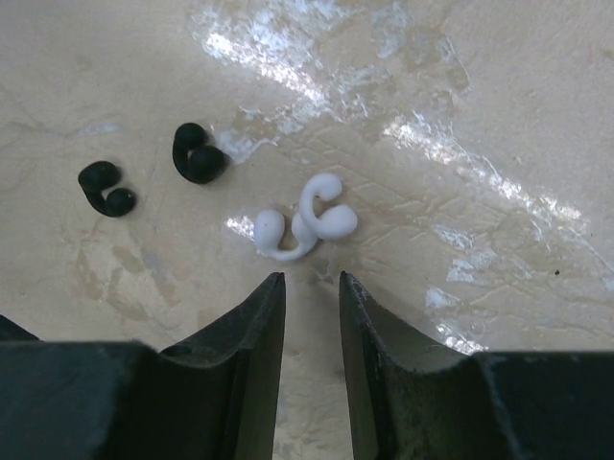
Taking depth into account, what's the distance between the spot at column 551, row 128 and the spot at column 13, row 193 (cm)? 25.5 cm
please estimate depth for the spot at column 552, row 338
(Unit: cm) Maybe 15.3 cm.
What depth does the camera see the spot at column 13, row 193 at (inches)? I'd estimate 7.7 in.
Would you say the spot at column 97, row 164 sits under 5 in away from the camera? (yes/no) no
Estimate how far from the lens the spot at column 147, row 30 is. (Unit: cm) Estimated at 17.1 cm.
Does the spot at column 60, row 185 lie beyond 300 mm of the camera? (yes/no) no
